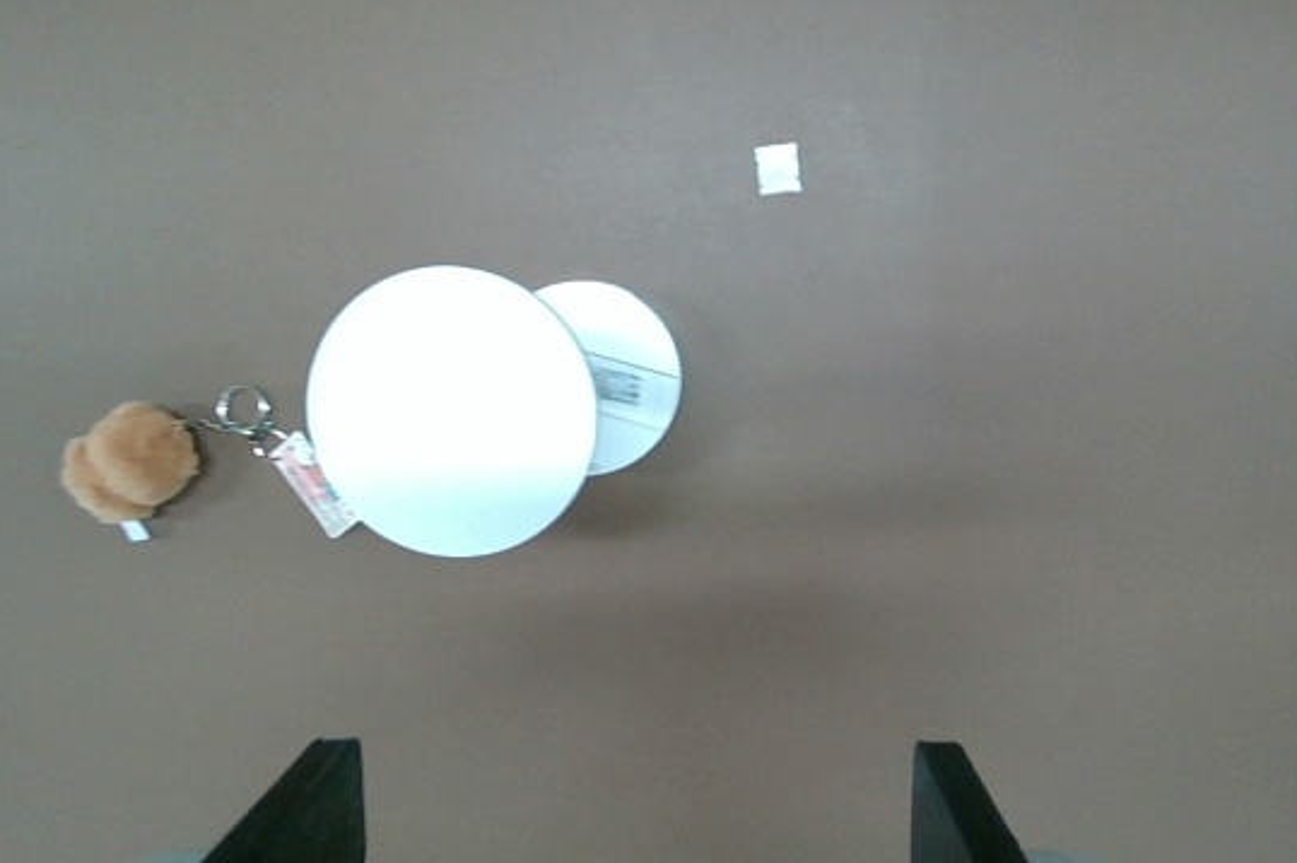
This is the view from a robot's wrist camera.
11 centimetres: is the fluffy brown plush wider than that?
no
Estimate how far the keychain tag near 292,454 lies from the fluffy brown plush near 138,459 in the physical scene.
8.8 centimetres
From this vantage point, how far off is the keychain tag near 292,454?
60.4 centimetres
